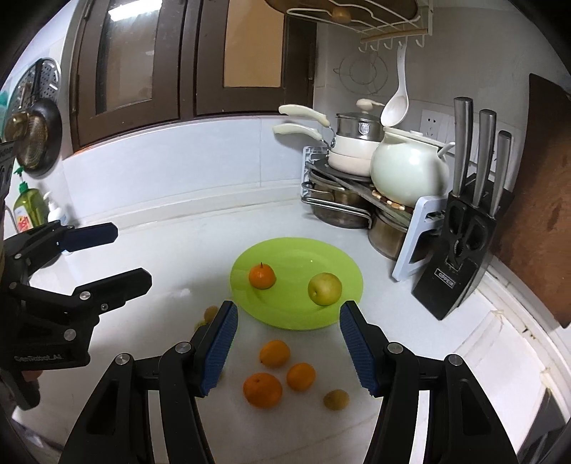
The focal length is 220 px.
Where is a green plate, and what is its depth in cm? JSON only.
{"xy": [286, 250], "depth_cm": 43.1}
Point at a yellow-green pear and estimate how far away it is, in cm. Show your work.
Position in the image: (325, 288)
Opposite edges: (307, 289), (342, 289)
Size in the image = 342 - 307 = 35 px
Real size: about 5.1 cm
Depth = focal length * real size / size in the image = 220 * 5.1 / 35 = 32.1 cm
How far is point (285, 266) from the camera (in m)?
0.400
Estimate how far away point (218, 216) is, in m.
0.563
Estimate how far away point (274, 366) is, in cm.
23.3
